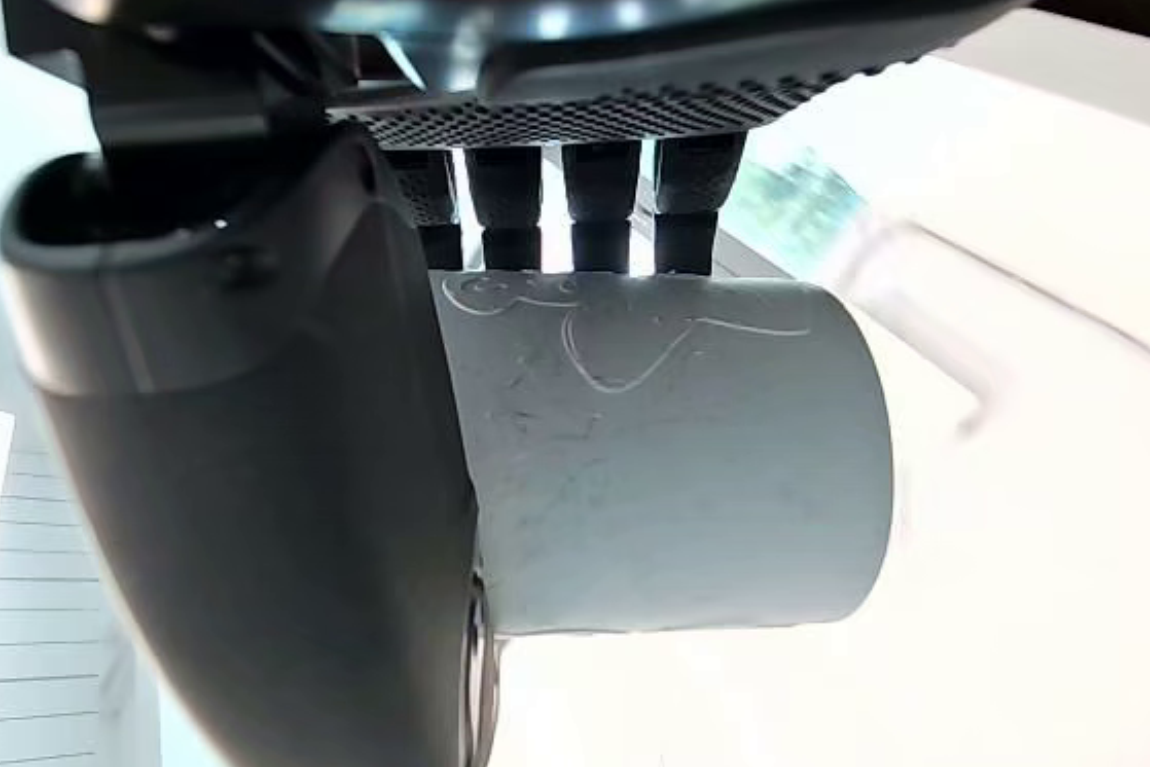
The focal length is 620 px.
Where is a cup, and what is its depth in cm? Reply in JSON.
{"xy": [669, 453], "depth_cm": 9.6}
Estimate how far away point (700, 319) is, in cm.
10.9
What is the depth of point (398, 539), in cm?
6.1
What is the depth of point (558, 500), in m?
0.092
